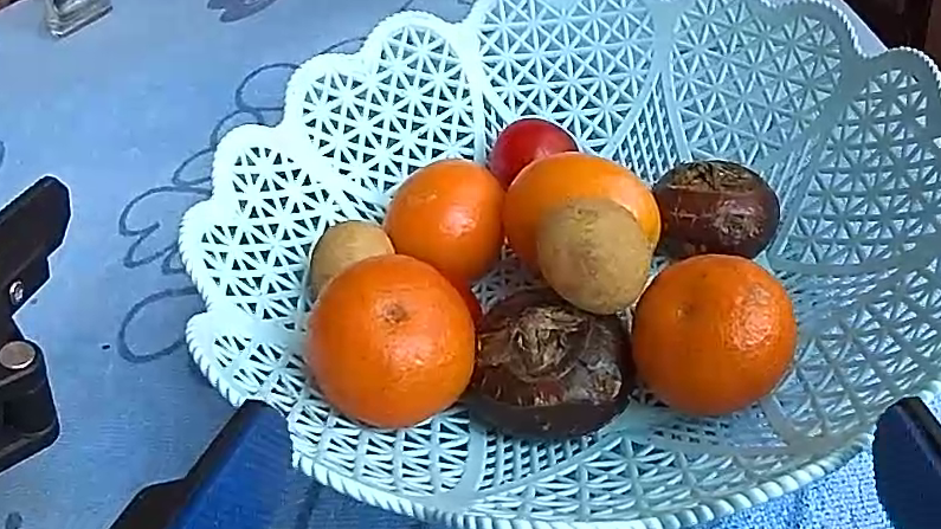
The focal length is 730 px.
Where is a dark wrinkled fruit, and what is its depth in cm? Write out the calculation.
Location: (554, 371)
Edges: (542, 436), (566, 302)
Apparent size = √((566 - 542)² + (436 - 302)²) = 136 px
Actual size ≈ 3.3 cm
Distance = focal length · actual size / apparent size = 730 · 3.3 / 136 = 17.7 cm
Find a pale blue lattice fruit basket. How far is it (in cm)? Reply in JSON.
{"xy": [889, 253], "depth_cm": 18.7}
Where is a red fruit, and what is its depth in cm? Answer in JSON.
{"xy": [521, 141], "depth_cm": 24.0}
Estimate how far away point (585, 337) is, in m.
0.17
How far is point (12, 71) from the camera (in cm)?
41.3
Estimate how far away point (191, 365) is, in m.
0.20
